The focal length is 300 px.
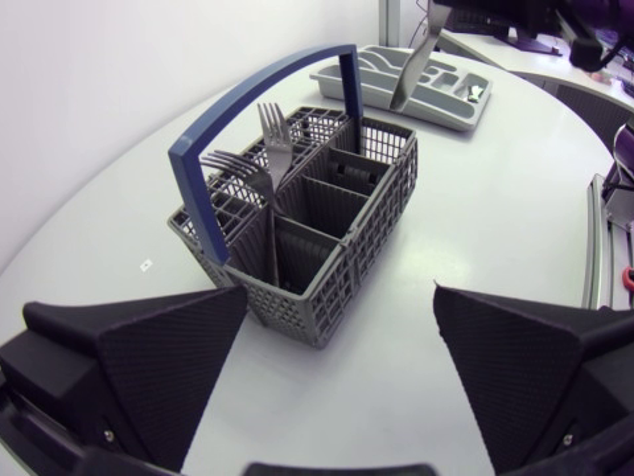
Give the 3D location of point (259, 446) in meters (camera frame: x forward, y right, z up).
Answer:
(0.221, -0.055, -0.189)

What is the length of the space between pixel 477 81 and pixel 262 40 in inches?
24.54

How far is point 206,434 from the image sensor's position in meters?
0.23

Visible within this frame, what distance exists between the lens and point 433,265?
0.32 metres

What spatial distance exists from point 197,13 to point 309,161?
635mm

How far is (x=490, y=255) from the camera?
31.5 cm

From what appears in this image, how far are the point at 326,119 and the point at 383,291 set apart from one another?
20.0 centimetres

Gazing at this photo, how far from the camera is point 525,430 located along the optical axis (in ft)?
0.15

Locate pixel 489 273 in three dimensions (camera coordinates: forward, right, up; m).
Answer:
(0.302, 0.196, -0.043)

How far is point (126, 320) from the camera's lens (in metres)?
0.05

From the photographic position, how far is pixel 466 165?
0.42 metres

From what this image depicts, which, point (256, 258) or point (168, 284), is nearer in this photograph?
point (256, 258)

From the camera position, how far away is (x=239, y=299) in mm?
101

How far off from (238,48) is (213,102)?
19.2cm

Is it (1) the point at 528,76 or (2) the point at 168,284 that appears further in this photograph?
(1) the point at 528,76

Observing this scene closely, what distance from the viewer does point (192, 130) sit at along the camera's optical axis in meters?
0.15

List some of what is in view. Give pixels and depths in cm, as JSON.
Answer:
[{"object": "grey organizer", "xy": [451, 99], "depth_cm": 49.8}]

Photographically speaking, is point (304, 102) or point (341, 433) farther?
point (304, 102)
